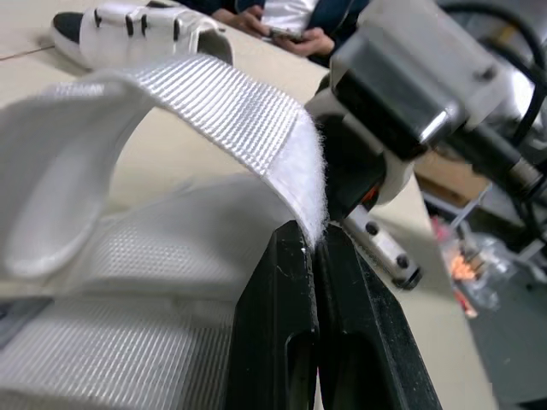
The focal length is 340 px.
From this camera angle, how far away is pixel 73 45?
29.8 cm

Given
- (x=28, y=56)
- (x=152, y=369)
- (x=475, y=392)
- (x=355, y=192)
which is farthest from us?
(x=28, y=56)

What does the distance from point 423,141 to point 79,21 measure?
348 mm

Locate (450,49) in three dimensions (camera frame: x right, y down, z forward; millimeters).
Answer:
(48, -42, 90)

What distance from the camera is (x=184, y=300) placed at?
9.5cm

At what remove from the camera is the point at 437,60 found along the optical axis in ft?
0.298

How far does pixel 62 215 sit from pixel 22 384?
0.159 feet

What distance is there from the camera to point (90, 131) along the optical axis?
0.087 metres

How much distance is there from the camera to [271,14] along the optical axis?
1005 millimetres

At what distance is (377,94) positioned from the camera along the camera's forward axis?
9.6cm

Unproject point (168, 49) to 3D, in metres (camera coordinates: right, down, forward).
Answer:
(-0.090, -0.132, 0.283)

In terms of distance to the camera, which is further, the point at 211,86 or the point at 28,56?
the point at 28,56

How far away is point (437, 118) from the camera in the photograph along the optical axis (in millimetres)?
93

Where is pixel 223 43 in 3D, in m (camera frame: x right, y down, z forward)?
(-0.052, -0.162, 0.337)

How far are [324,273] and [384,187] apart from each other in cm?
9.6

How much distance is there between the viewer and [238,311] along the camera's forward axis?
6.2 cm

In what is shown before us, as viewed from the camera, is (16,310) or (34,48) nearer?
(16,310)

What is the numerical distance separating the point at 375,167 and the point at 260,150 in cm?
7.4

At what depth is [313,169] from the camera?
9.5cm

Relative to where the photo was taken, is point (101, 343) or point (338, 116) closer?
point (101, 343)

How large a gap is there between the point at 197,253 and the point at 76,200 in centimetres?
4.2

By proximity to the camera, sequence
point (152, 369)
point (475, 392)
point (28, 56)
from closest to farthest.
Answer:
point (152, 369) < point (475, 392) < point (28, 56)
